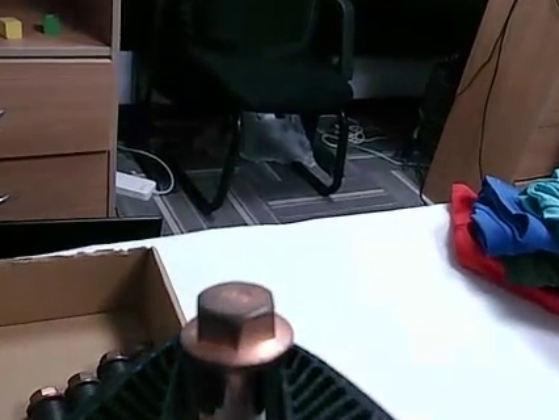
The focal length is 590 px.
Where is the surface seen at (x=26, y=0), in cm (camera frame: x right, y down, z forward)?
(-57.6, -47.6, 137.2)

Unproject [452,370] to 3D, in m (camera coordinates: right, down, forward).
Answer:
(0.123, 0.115, 0.421)

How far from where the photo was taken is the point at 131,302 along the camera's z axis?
1.498 ft

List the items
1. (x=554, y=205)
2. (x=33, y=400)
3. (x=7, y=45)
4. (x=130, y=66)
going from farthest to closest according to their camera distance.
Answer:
(x=130, y=66)
(x=7, y=45)
(x=554, y=205)
(x=33, y=400)

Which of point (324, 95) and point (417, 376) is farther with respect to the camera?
point (324, 95)

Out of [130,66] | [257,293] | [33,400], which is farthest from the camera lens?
[130,66]

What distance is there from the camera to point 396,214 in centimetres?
60.3

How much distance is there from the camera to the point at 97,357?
1.331 ft

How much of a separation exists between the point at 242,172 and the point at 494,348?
1.81m

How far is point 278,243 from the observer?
1.739ft

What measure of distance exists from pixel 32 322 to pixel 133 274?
0.264ft

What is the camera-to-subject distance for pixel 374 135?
2.75 metres

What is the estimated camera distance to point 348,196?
2.20 metres

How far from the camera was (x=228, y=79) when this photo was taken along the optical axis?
1846 millimetres

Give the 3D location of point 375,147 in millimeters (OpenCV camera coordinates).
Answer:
(424, -273, 2637)

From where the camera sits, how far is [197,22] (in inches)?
81.66

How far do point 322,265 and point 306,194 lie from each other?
1.65 meters

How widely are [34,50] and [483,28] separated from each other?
4.663 ft

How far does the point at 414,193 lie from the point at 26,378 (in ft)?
6.74

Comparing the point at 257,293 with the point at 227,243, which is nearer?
the point at 257,293

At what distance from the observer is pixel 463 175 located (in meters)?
2.10

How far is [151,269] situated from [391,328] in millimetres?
187

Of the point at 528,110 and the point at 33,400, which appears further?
the point at 528,110
